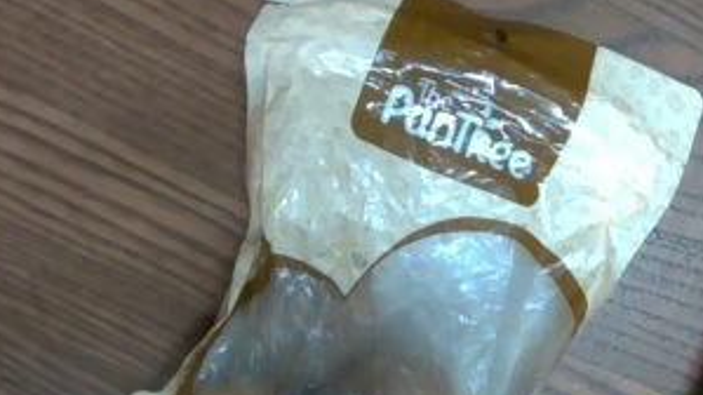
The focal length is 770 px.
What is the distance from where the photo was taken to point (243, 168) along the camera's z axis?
276mm

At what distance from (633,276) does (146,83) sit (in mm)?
185

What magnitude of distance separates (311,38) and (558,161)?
0.090 metres

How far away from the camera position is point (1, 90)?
0.928ft

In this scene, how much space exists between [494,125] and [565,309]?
66 mm

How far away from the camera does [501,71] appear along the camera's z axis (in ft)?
0.825

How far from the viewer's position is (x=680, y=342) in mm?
262

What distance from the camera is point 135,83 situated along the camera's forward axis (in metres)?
0.280

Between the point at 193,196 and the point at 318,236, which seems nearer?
the point at 318,236

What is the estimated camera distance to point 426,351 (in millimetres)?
241

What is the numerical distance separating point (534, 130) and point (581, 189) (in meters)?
0.026

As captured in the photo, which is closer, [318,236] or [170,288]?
[318,236]

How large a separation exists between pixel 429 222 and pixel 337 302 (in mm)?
40

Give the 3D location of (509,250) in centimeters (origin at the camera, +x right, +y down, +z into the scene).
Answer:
(5.3, 1.8, 25.1)

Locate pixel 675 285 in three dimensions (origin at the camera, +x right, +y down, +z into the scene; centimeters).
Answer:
(11.8, 3.2, 26.4)

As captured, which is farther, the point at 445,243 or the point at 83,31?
the point at 83,31

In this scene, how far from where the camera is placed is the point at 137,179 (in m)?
0.278

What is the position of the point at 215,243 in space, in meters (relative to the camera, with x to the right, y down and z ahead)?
(-0.046, 0.016, 0.275)

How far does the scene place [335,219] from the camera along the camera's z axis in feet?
0.795

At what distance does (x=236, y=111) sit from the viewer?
0.277 meters

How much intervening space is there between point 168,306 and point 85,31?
0.099 metres
